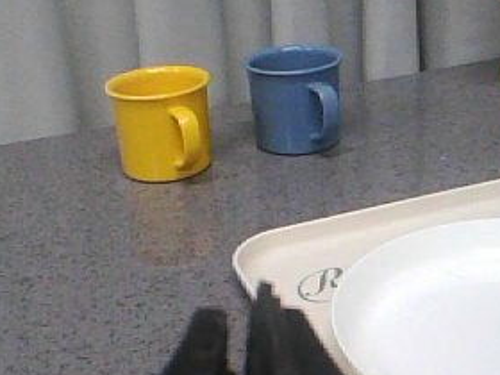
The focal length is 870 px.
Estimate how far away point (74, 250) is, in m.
0.546
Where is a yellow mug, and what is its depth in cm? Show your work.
Location: (163, 99)
Endpoints: (116, 123), (208, 123)
Apparent size = 208 - 116 = 92 px
Physical size ≈ 6.6 cm
Distance from the camera = focal length · physical size / apparent size = 870 · 6.6 / 92 = 62.4 cm
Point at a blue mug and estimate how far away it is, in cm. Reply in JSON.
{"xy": [293, 77], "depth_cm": 63.5}
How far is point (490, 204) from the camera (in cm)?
54.8
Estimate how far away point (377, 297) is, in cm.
44.6
